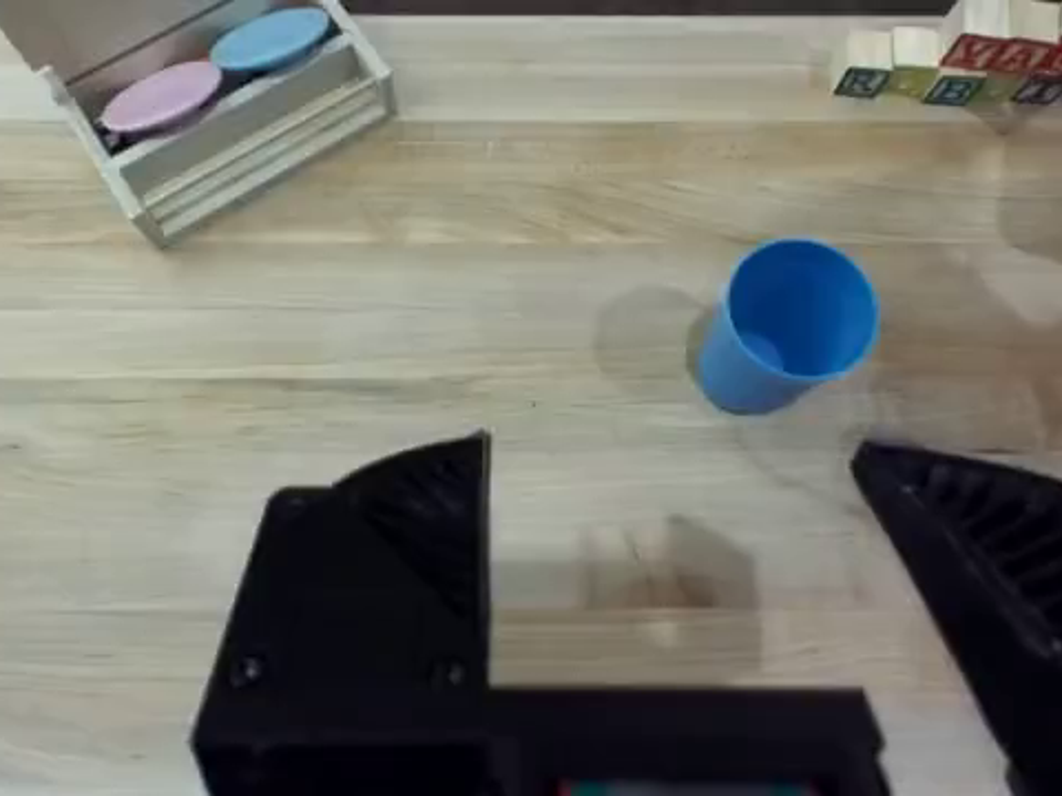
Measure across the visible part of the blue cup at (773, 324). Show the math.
Physical size ≈ 11.3 cm
Endpoints: (693, 369), (865, 275)
Size in pixels = √((865 - 693)² + (369 - 275)²) = 196 px
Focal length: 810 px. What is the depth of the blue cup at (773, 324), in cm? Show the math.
Depth = focal length · physical size / size in pixels = 810 · 11.3 / 196 = 46.7 cm
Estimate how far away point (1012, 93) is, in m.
0.54
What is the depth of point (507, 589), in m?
0.46
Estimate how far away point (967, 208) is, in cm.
52.7
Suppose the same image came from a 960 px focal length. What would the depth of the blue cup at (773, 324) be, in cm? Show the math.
Depth = focal length · physical size / size in pixels = 960 · 11.3 / 196 = 55.3 cm
